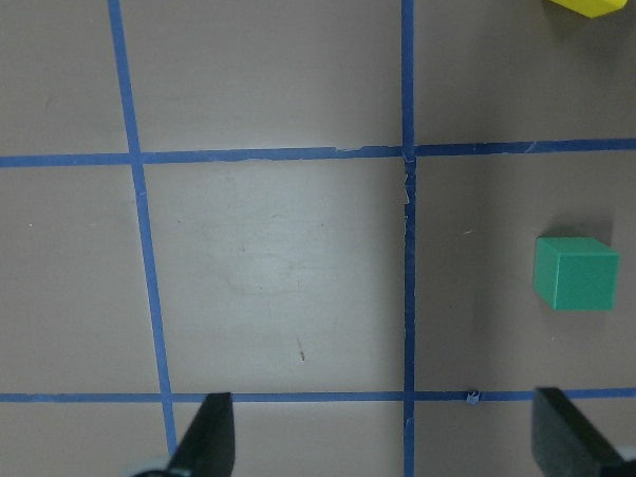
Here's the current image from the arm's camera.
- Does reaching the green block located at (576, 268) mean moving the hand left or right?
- Looks like right.
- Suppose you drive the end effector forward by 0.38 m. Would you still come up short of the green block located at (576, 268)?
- No
